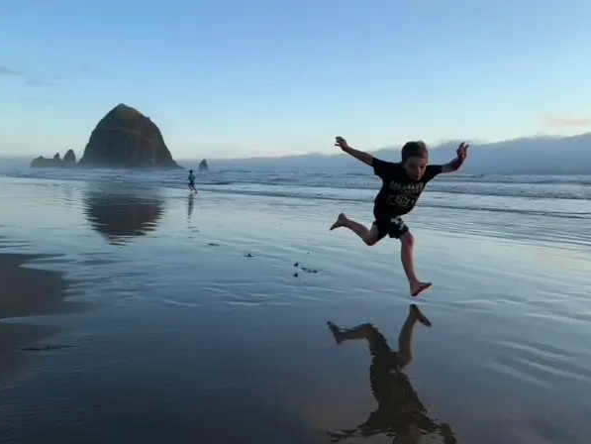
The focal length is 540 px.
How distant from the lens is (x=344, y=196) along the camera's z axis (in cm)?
2743

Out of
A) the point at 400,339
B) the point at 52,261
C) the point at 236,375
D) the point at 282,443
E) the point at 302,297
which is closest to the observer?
the point at 282,443

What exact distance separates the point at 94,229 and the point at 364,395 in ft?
31.2

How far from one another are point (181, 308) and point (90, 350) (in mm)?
1406

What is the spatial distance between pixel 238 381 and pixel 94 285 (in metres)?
3.46

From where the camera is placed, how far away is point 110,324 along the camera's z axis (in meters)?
4.89

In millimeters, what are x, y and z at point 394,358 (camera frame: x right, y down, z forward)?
(784, 1079, 4296)

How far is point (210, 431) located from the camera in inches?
117

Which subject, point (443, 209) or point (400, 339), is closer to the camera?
point (400, 339)

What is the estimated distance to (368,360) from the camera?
4227 mm

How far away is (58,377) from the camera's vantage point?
11.9 ft

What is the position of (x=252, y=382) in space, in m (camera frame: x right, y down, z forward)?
(-0.29, 1.09, 3.69)

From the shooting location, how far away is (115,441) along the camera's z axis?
2.82 meters

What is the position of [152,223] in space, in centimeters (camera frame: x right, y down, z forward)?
(-355, 4, 1346)

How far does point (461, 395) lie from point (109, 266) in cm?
561

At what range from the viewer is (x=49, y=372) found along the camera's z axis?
372 cm

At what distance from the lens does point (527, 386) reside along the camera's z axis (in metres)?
3.80

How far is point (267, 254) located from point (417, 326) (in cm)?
436

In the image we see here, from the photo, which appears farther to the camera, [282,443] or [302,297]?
[302,297]

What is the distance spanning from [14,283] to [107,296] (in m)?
1.41

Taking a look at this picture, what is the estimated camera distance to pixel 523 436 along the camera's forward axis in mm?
3048

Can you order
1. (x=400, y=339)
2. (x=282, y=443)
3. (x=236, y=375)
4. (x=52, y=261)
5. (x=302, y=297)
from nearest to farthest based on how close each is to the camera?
(x=282, y=443)
(x=236, y=375)
(x=400, y=339)
(x=302, y=297)
(x=52, y=261)
